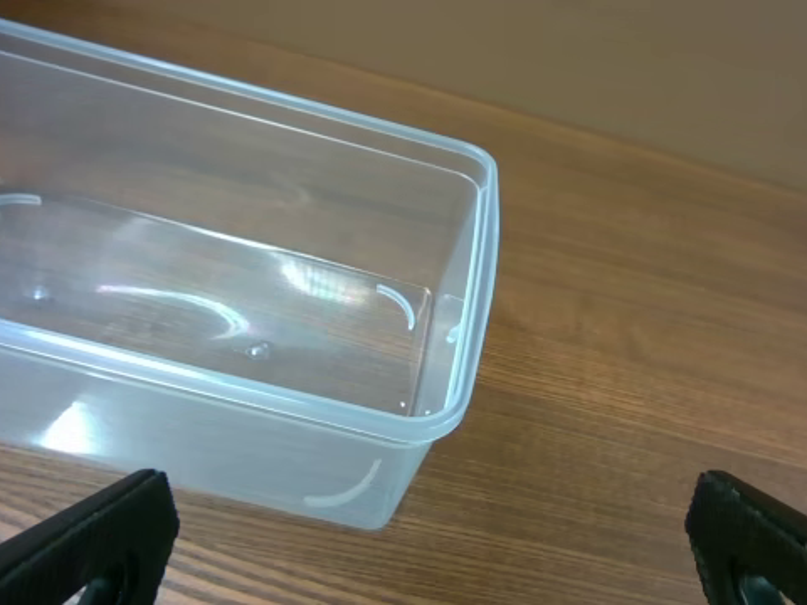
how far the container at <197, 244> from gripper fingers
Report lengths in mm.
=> 291 mm
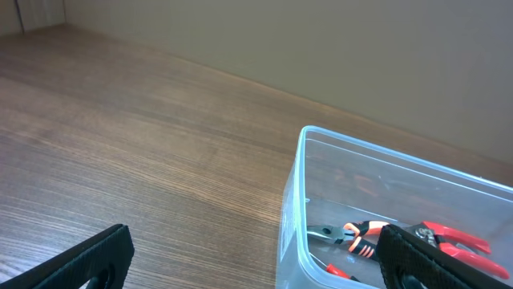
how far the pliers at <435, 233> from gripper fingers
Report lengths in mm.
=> 340 mm
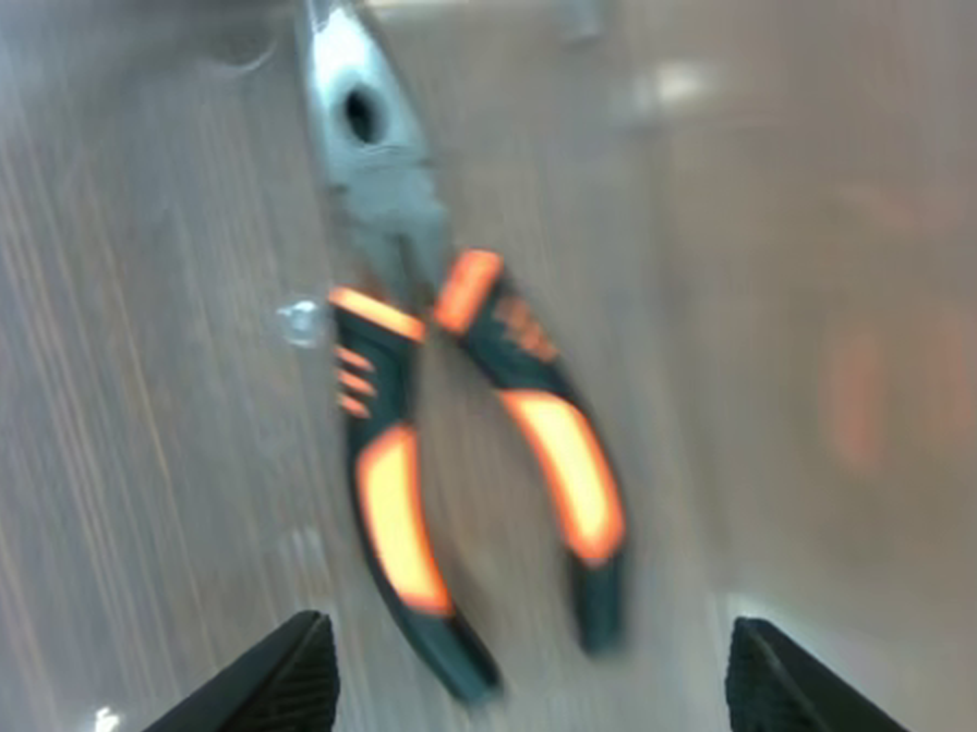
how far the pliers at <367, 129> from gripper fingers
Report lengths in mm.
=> 107 mm
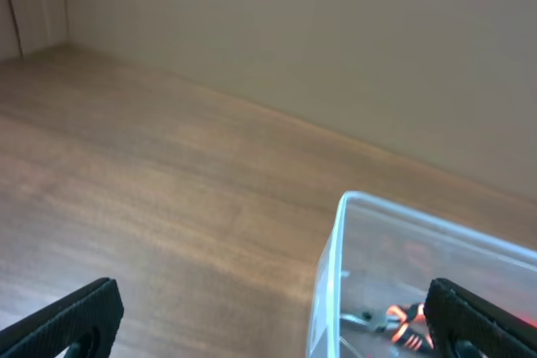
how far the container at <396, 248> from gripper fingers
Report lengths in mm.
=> 285 mm
